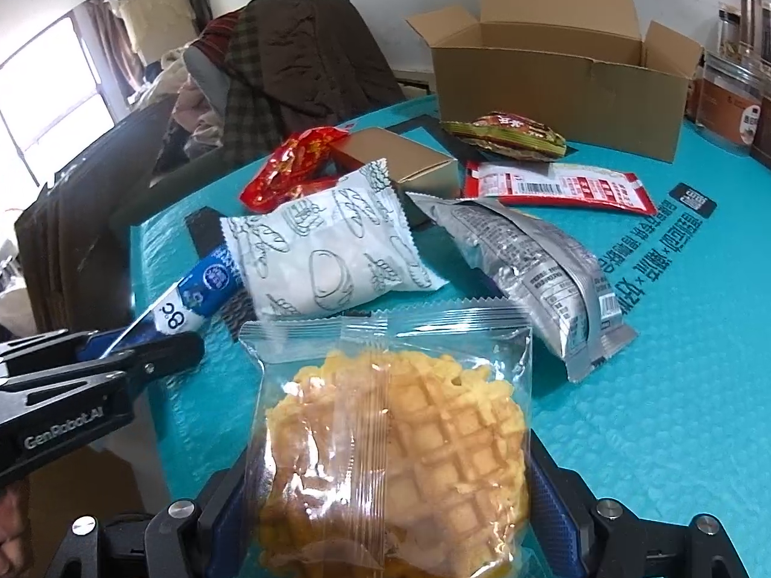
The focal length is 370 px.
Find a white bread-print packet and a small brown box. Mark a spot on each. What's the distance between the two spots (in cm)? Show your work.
White bread-print packet: at (326, 246), depth ≈ 17.3 cm
Small brown box: at (398, 161), depth ≈ 21.5 cm
Gap across the image ≈ 7.4 cm
Depth gap = 21.5 - 17.3 = 4.2 cm
Distance = √(gap across the image² + depth gap²) = √(7.4² + 4.2²) = 8.5 cm
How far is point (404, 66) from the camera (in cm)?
90.4
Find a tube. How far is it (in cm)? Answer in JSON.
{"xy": [193, 294], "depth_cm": 17.5}
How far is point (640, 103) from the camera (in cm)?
21.7
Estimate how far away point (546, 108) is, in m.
0.26
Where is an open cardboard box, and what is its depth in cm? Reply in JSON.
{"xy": [561, 77], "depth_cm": 23.2}
